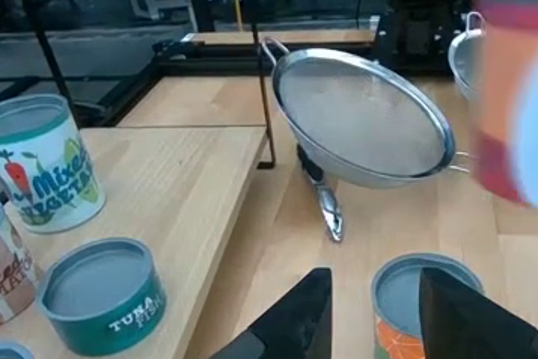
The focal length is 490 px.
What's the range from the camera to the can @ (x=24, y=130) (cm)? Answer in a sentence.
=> From the lens, the can @ (x=24, y=130) is about 33.0 cm away.
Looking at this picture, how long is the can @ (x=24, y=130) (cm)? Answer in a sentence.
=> From one end to the other, the can @ (x=24, y=130) is roughly 10.1 cm.
